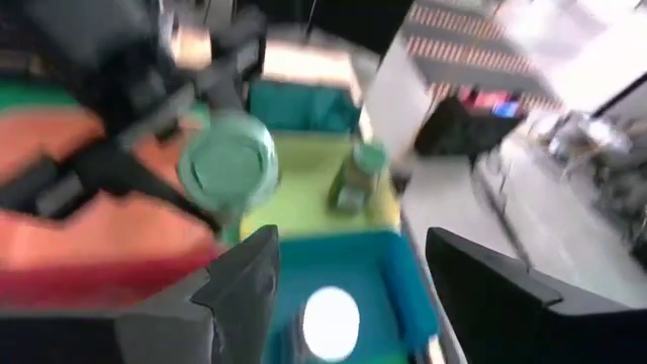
Jaw opening for the green-lidded jar at <354, 187>? I need it in inches. Roughly is fine.
2 inches
Could you tell me how long the green-lidded jar at <354, 187> is in the real world? I need it in inches. Roughly is fine.
4 inches
I want to know how far the green-lidded jar at <354, 187> is from the camera. I need it in inches. Roughly is fine.
15 inches
